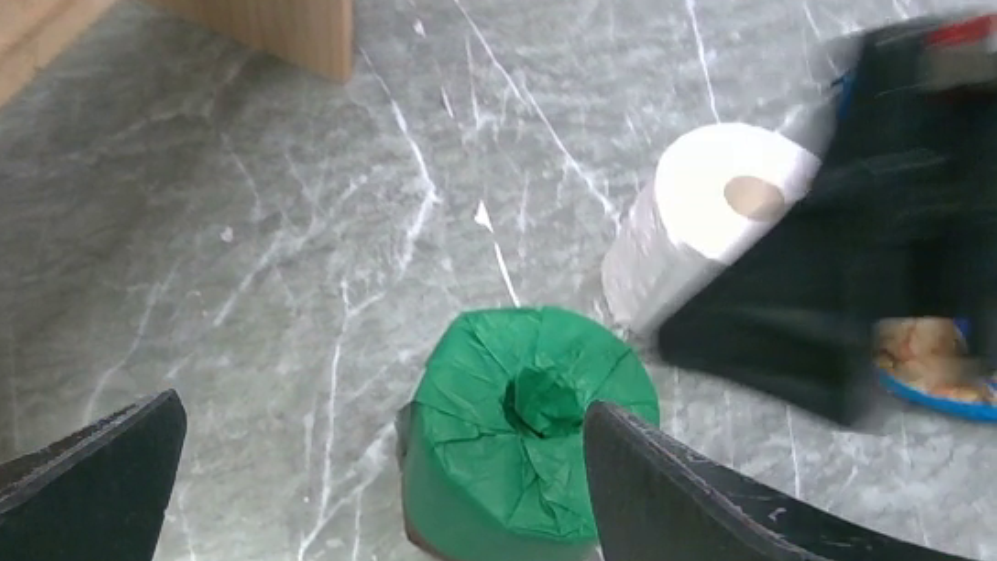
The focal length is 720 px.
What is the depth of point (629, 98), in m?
0.577
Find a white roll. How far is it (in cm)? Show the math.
Location: (730, 178)
Edge pixels: (605, 292), (776, 134)
Size in pixels = sqrt((776 - 605)**2 + (292 - 134)**2) = 233 px
Real size ~ 13.7 cm
Distance from the camera = focal length * real size / size in pixels = 720 * 13.7 / 233 = 42.3 cm
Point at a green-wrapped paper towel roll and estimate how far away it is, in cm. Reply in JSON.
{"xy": [490, 429], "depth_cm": 31.6}
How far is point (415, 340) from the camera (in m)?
0.459
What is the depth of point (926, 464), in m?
0.445
